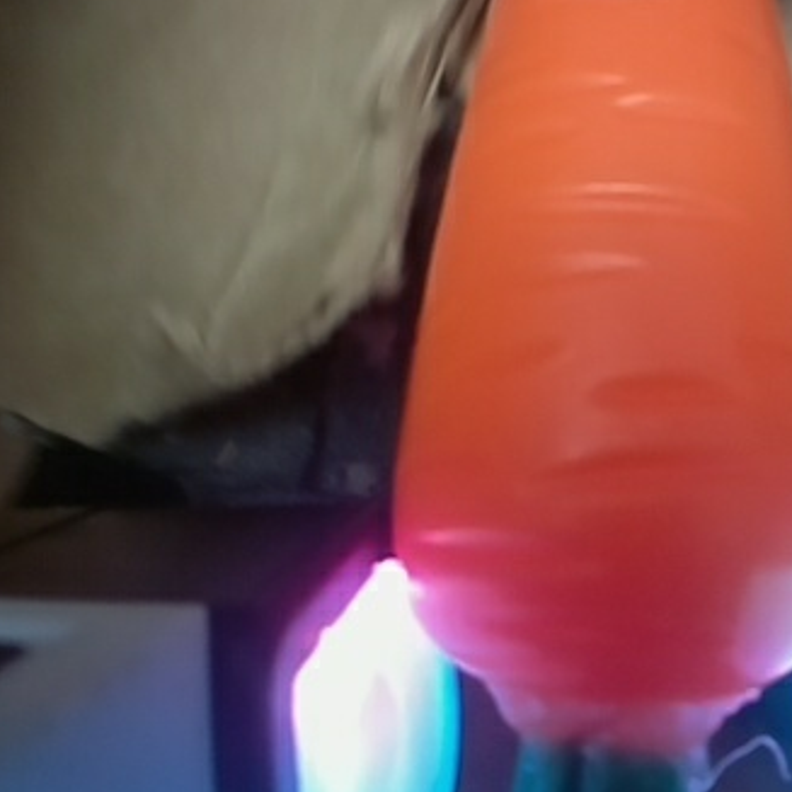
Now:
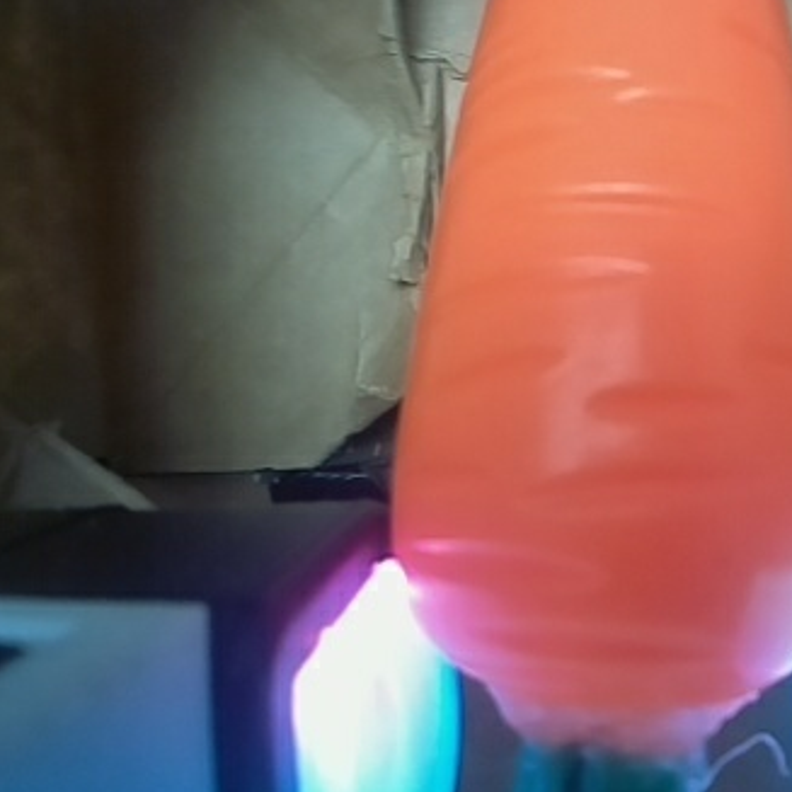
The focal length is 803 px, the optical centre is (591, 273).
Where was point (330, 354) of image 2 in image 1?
[204, 233]
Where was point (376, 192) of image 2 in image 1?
out of view
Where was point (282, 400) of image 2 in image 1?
[91, 295]
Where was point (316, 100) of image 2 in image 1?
out of view
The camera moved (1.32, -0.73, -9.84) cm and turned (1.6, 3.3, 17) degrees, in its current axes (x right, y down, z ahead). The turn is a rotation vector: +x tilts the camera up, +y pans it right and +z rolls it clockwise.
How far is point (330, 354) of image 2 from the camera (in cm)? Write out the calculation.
Match in image 1: (204, 233)
Lens distortion: small
Without the rotation = (204, 233) rotated by (-1.6, -3.3, -17) degrees = (154, 380)
Shift in x = 154 − 330 = -176 px
Pixels from centre = 154 − 591 = -437 px
Depth = (focal length × move right − pixels from centre × move ahead) / shift = (803 × 1.32 − (-437) × (-9.84)) / (-176) = (1059.96 − 4300.08) / (-176) = -3240.12 / (-176) = 18.4 cm
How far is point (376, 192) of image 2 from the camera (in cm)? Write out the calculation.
Match in image 1: out of view, so can't triangulate
Depth by eye ≈ 18.5 cm
